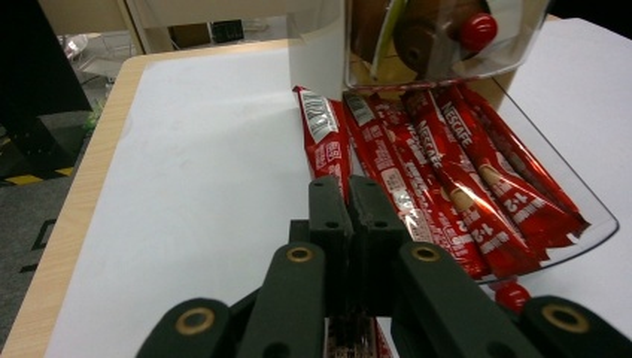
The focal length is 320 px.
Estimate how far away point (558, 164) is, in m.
0.289
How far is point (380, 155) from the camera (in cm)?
20.4
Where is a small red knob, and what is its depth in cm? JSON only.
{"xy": [479, 29], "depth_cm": 15.3}
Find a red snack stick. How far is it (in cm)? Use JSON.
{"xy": [507, 254], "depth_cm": 17.2}
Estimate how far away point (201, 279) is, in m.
0.214
